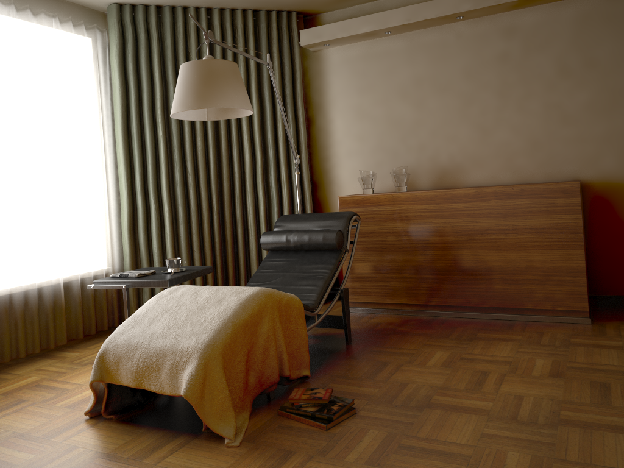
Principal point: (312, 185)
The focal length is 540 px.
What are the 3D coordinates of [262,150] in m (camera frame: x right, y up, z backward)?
(-0.41, 0.29, -4.43)

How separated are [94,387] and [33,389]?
0.79 meters

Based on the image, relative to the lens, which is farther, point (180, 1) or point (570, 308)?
point (180, 1)

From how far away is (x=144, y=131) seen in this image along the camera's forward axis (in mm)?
4158

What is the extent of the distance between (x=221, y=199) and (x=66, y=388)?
6.22 ft

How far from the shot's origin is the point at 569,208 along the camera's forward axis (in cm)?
340

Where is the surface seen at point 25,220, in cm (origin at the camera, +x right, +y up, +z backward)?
(-185, -22, -347)

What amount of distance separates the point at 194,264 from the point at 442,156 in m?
2.11

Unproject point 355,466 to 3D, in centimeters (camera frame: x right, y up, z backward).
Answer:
(15, -97, -186)

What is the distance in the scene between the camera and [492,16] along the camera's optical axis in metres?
4.01

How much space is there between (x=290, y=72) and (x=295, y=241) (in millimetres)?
1686

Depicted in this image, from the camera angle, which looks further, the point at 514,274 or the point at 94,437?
the point at 514,274

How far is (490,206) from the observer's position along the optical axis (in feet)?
11.9

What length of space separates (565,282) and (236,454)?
7.86ft

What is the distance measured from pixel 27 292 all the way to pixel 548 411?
3.08 meters

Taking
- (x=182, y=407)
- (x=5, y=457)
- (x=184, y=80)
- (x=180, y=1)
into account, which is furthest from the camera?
(x=180, y=1)

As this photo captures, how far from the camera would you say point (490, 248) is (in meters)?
3.63

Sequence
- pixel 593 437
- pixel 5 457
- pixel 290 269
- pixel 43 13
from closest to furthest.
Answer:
pixel 593 437
pixel 5 457
pixel 290 269
pixel 43 13

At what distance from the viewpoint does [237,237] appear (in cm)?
441

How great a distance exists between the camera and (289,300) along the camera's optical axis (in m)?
2.73

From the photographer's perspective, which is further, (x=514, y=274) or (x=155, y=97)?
(x=155, y=97)

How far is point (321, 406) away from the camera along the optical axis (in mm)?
2289

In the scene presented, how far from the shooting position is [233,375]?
227 cm
